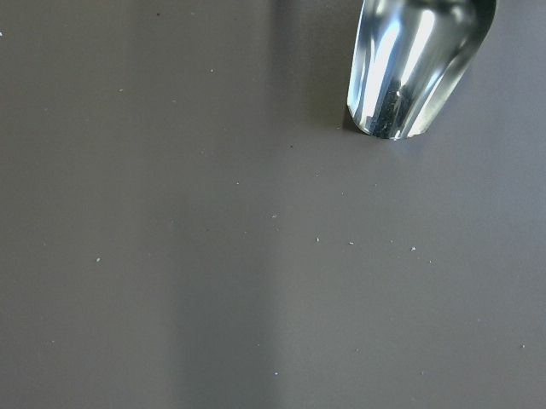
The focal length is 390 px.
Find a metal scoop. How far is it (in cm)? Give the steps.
Pixel: (418, 60)
Opposite edges: (353, 56), (463, 73)
Size in the image = √((463 - 353)² + (73 - 56)²) = 111 px
Physical size ≈ 8.8 cm
Depth = focal length × physical size / size in the image = 390 × 8.8 / 111 = 30.9 cm
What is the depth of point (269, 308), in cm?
34.5
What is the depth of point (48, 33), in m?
0.355
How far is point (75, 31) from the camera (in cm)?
35.4
